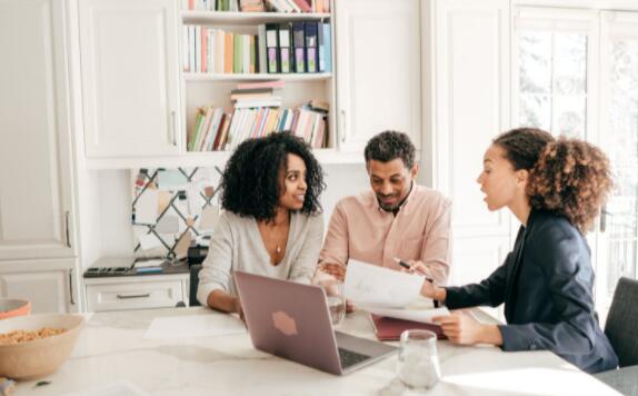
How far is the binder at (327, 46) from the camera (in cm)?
307.0
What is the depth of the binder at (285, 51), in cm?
304.9
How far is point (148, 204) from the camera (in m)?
3.248
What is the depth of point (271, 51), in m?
3.041
